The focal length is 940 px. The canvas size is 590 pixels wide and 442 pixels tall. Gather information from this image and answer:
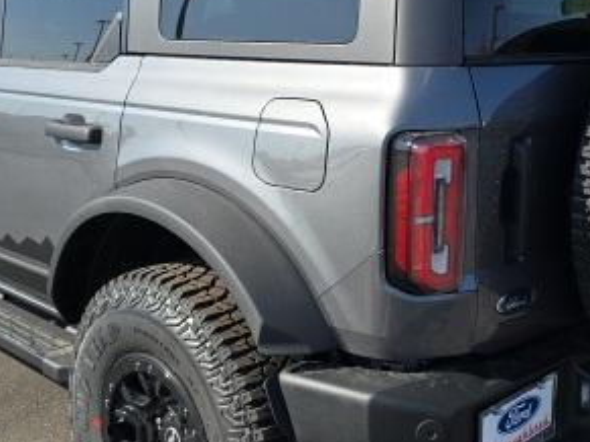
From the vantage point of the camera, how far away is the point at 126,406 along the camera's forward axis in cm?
268

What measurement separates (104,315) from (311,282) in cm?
70

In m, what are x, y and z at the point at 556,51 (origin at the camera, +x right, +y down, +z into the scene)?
(0.69, -0.44, 2.43)

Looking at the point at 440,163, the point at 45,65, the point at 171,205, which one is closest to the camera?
the point at 440,163

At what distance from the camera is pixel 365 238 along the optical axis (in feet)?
6.95

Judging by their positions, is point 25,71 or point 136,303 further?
point 25,71

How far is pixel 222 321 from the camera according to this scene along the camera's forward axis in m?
2.37

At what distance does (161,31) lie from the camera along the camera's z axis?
278 cm

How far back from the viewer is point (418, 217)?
81.9 inches

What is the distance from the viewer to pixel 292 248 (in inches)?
89.5

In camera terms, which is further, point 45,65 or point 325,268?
point 45,65

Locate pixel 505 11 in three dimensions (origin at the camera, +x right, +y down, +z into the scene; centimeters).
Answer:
(52, -52, 228)

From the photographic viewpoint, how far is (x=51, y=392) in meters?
4.09

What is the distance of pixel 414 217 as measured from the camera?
2079 mm

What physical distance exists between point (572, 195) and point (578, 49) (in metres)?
0.49

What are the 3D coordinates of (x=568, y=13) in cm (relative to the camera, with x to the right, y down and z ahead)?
(75, -57, 252)

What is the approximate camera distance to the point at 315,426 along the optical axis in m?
2.19

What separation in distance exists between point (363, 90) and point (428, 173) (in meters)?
0.25

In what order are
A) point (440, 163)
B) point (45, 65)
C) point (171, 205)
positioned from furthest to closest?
point (45, 65), point (171, 205), point (440, 163)

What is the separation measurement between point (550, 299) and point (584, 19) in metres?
0.79

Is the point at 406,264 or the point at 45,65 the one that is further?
the point at 45,65

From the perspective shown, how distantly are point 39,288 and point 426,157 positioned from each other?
1.80 m

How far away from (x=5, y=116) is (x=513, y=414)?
6.60 ft
